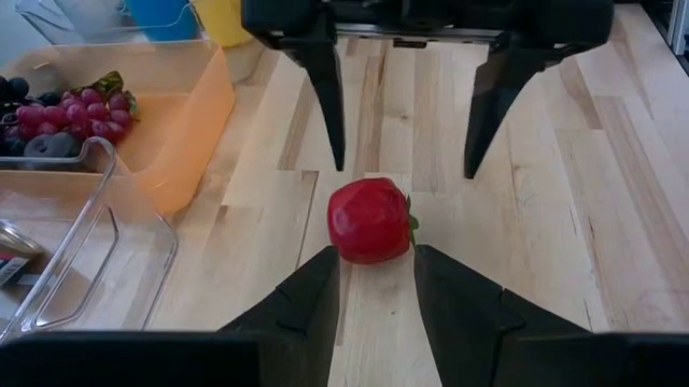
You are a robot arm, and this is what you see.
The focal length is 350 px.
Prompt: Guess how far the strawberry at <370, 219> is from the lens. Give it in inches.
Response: 9.1 inches

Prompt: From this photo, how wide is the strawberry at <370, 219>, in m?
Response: 0.059 metres

